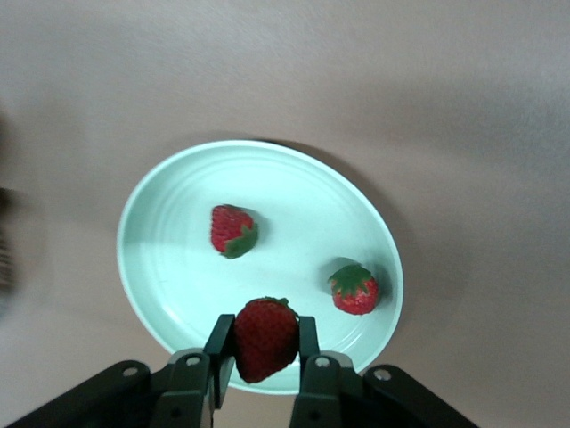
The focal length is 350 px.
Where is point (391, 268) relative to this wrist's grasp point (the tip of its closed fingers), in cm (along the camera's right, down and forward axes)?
(7.5, -3.0, 5.2)

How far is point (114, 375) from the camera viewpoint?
10.7 centimetres

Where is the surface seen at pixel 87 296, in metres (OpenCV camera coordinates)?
(-0.179, 0.070, 0.307)

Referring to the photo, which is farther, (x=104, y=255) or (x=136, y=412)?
(x=104, y=255)

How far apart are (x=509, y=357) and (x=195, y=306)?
239 millimetres

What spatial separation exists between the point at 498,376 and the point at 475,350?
0.097 ft

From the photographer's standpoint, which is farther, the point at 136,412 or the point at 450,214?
the point at 450,214

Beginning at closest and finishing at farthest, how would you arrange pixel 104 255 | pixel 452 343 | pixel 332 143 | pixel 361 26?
pixel 361 26, pixel 332 143, pixel 452 343, pixel 104 255

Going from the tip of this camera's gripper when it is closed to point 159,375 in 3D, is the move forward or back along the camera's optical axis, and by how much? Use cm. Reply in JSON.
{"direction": "back", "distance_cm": 4.7}

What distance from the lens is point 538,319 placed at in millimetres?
233

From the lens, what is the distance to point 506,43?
6.99 inches

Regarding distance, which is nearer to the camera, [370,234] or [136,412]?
[136,412]

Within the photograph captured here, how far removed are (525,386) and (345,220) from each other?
7.48 inches

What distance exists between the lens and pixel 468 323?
24.4cm

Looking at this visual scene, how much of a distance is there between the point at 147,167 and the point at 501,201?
0.770 feet

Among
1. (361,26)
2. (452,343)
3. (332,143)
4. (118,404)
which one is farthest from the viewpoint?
(452,343)

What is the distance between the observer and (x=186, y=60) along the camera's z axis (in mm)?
211

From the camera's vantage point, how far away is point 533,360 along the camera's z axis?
246mm

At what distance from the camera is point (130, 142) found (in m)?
0.240

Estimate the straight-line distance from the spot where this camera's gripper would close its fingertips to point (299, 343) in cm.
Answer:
3.5

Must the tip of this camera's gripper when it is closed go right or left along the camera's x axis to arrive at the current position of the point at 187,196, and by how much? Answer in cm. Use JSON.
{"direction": "left", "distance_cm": 5.9}

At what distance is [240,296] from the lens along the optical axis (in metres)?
0.268

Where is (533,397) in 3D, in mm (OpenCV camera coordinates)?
(185, 135, 258)

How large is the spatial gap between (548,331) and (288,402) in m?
0.213

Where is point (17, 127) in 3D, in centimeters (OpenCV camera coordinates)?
(-20.0, -6.6, 25.3)

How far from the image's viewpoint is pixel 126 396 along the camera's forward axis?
0.333 ft

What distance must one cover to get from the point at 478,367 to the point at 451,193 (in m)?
0.142
